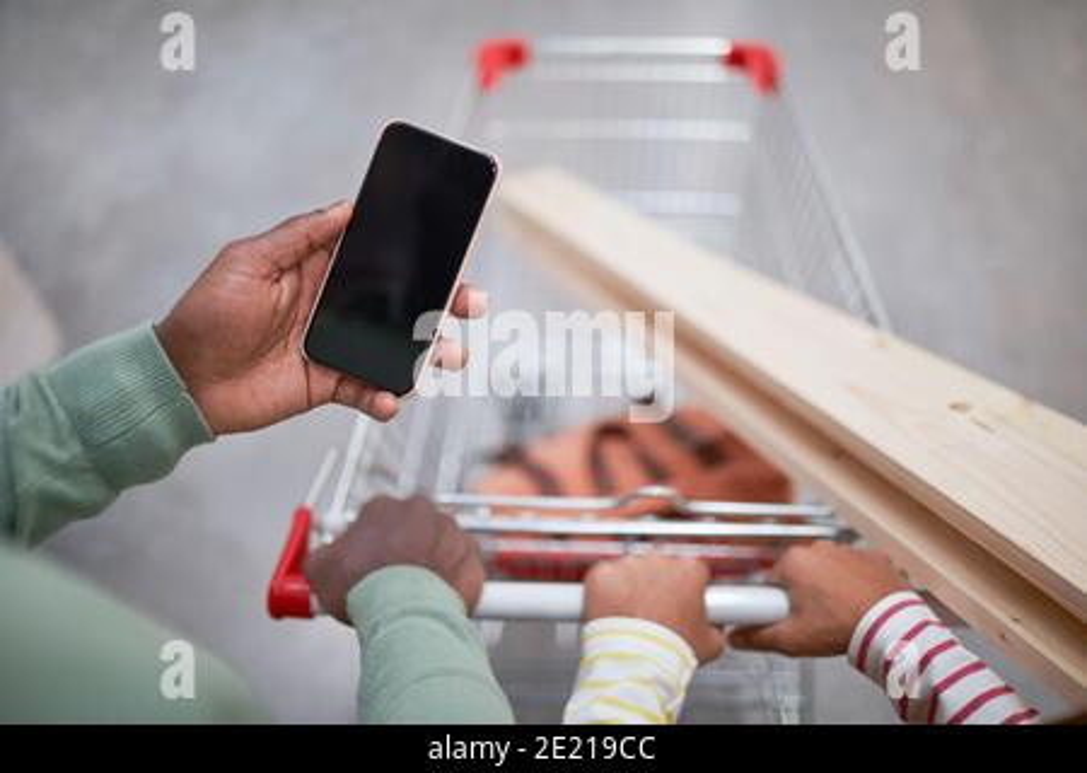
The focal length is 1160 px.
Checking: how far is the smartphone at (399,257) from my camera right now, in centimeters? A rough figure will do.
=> about 68 cm
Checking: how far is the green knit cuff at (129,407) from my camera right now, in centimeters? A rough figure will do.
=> about 67 cm
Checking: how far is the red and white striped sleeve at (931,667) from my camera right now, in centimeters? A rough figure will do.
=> about 67 cm
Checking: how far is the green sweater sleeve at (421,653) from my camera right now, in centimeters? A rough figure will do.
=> about 65 cm
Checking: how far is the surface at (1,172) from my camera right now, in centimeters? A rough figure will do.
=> about 78 cm
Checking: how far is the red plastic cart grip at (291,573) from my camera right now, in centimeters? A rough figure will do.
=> about 75 cm
